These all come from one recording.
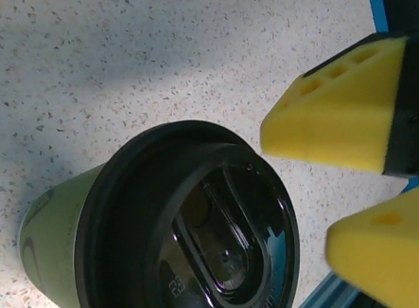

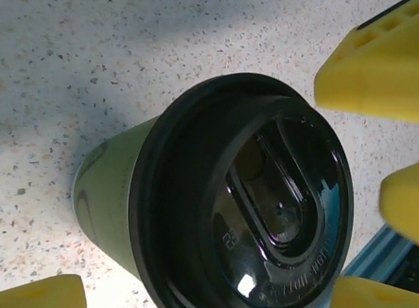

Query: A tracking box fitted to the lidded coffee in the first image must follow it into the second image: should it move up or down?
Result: up
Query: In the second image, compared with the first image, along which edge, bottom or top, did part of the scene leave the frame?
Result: top
